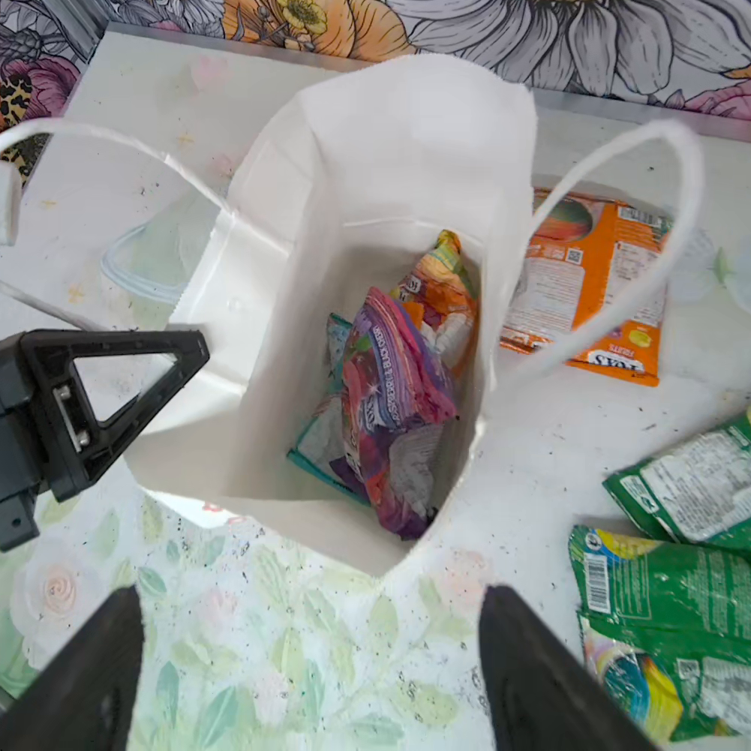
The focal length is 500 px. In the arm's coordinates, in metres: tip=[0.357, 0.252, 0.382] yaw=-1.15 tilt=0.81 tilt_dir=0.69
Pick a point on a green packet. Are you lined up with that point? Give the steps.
Green packet: at (722, 640)
Going straight down, the gripper lands at: (420, 520)
Error right in the picture: about 0.196 m
Error up in the picture: about -0.067 m
Picture right, in the arm's axes = (cos(yaw), sin(yaw)) = (cos(-1.15), sin(-1.15)) = (0.408, -0.913)
Picture up, in the arm's axes = (-sin(yaw), cos(yaw)) = (0.913, 0.408)
Move = error right * picture right + error up * picture up = 0.196 * (0.408, -0.913) + (-0.067) * (0.913, 0.408) = (0.019, -0.206) m
Target = tip + move = (0.357, 0.252) + (0.019, -0.206) = (0.376, 0.046) m
Distance to move = sqrt(0.019^2 + (-0.206)^2) = 0.207 m
Lined up (within 0.02 m)? 0.207 >= 0.02, so no
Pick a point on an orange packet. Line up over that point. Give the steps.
Orange packet: at (597, 239)
Going straight down, the gripper lands at: (420, 520)
Error right in the picture: about 0.162 m
Error up in the picture: about 0.211 m
Picture right, in the arm's axes = (cos(yaw), sin(yaw)) = (cos(-1.15), sin(-1.15)) = (0.408, -0.913)
Picture up, in the arm's axes = (-sin(yaw), cos(yaw)) = (0.913, 0.408)
Move = error right * picture right + error up * picture up = 0.162 * (0.408, -0.913) + 0.211 * (0.913, 0.408) = (0.259, -0.062) m
Target = tip + move = (0.357, 0.252) + (0.259, -0.062) = (0.616, 0.190) m
Distance to move = sqrt(0.259^2 + (-0.062)^2) = 0.266 m
Lined up to begin with (within 0.02 m)? 0.266 >= 0.02, so no
